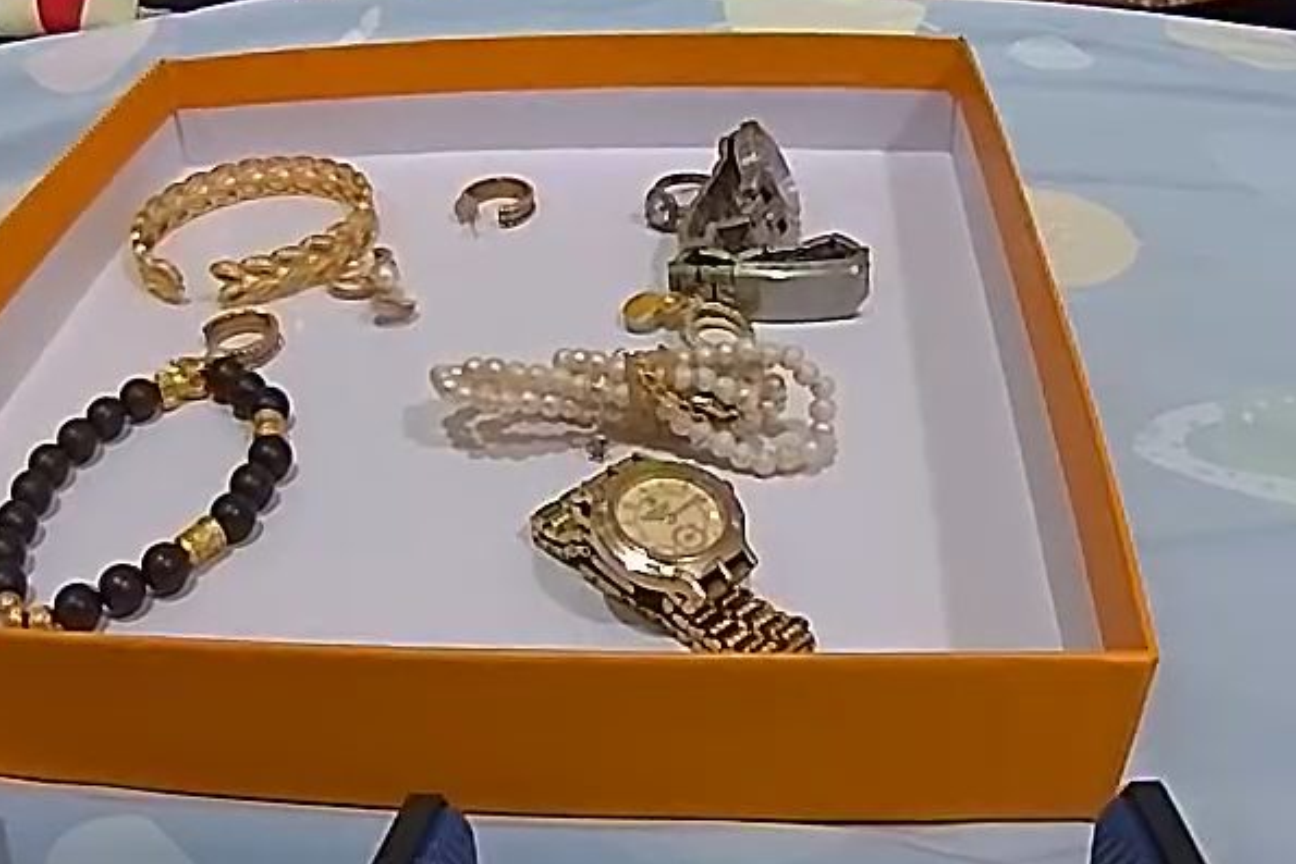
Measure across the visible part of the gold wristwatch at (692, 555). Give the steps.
Physical span: about 4.0 cm
Endpoints: (583, 483), (811, 635)
Apparent span = sqrt((811 - 583)^2 + (635 - 483)^2) = 274 px
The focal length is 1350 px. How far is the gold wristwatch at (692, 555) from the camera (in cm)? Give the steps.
Distance = focal length * physical span / apparent span = 1350 * 4.0 / 274 = 19.7 cm
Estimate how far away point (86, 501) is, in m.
0.22
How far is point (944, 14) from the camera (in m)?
0.41
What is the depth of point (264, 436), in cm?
22.8
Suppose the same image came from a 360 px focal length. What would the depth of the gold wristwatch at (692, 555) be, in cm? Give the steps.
Distance = focal length * physical span / apparent span = 360 * 4.0 / 274 = 5.3 cm
